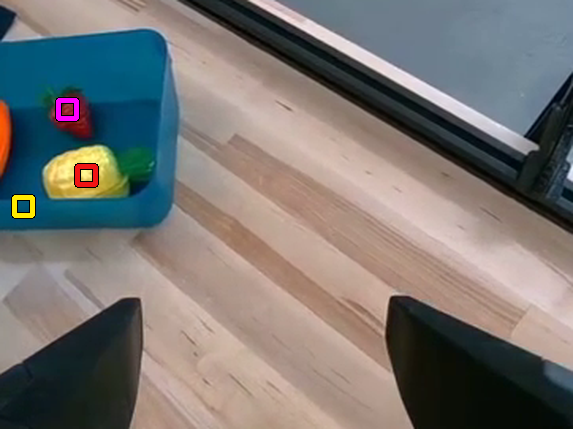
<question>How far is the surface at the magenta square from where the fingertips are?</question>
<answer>0.32 m</answer>
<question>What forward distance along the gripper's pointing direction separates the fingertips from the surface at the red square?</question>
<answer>0.23 m</answer>
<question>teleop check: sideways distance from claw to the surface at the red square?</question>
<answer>Left by 0.10 m</answer>
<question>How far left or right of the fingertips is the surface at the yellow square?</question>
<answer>Left by 0.14 m</answer>
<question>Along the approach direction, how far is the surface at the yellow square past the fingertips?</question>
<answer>0.21 m</answer>
